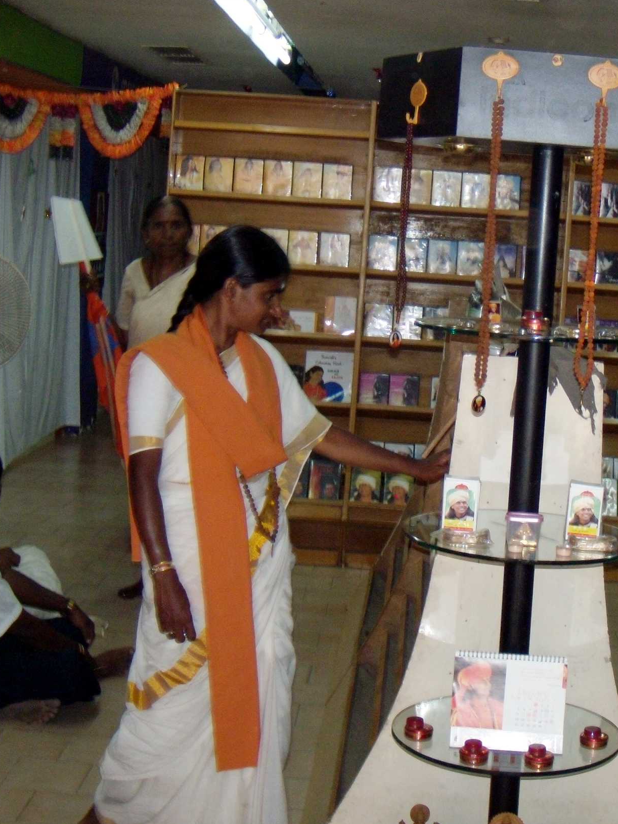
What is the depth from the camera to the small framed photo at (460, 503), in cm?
255.8
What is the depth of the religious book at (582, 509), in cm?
269.5
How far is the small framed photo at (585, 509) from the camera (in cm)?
269.5
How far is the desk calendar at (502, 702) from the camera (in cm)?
270.1
